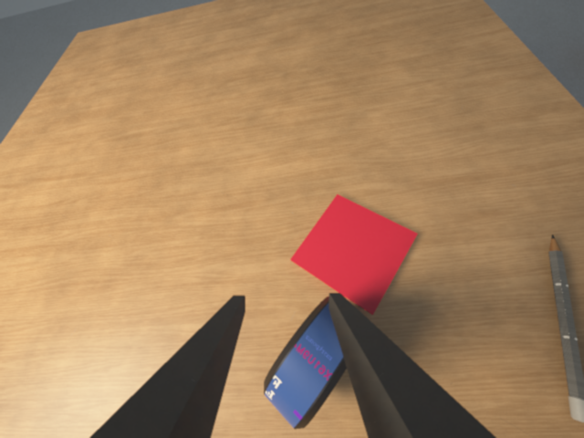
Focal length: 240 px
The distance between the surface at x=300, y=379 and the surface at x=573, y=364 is 209 mm.
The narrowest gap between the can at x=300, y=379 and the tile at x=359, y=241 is 22 mm.
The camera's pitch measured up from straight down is 28 degrees.
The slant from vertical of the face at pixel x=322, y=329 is 68 degrees.
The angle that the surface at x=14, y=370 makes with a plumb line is 90 degrees.
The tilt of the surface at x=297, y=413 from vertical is 46 degrees.
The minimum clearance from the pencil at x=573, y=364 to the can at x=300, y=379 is 150 mm.
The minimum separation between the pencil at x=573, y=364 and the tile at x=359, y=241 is 110 mm.
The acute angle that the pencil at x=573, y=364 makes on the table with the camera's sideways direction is 73 degrees.
